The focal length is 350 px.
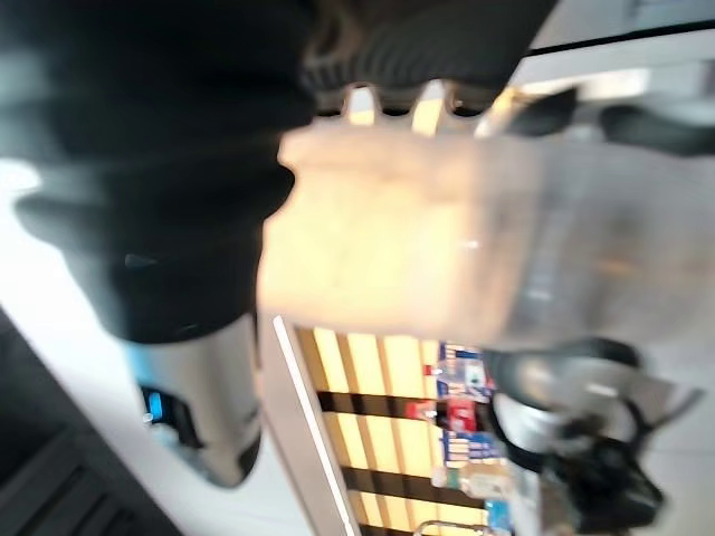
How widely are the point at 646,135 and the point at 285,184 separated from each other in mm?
148

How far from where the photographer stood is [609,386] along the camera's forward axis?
6.28 inches

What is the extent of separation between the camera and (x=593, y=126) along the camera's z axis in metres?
0.142

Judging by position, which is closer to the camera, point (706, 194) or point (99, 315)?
point (99, 315)

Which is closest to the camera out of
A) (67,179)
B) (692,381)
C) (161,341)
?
(67,179)

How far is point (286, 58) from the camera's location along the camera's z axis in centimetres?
5.3

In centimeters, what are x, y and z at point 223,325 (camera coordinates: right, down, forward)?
(-2.3, 0.8, 7.0)

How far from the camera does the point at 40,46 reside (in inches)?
1.50

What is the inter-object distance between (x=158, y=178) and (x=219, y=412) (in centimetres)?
5.3

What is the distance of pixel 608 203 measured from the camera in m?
0.117

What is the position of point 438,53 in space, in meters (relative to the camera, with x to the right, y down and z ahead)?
(0.021, -0.050, 0.076)

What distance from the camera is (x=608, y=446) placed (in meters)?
0.206

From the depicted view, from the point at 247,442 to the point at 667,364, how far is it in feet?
0.575

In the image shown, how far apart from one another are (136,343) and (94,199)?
3.0 centimetres

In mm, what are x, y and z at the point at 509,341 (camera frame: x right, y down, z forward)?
(65, 21, 136)

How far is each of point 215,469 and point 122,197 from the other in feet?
0.232

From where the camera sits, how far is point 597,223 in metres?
0.118

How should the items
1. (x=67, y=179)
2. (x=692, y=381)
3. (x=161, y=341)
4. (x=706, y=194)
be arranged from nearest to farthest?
(x=67, y=179)
(x=161, y=341)
(x=706, y=194)
(x=692, y=381)

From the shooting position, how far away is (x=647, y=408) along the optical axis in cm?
19.3

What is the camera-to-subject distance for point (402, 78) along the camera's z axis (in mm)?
81

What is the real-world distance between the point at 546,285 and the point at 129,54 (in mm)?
127

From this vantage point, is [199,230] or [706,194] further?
[706,194]
